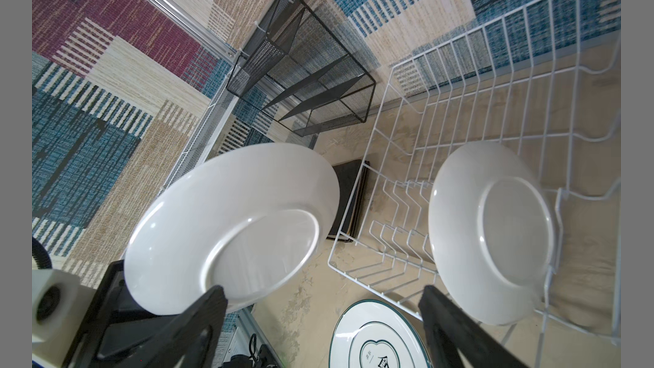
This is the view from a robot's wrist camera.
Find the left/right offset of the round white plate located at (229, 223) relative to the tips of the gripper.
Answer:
7 centimetres to the left
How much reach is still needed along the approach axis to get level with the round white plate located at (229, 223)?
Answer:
6 centimetres
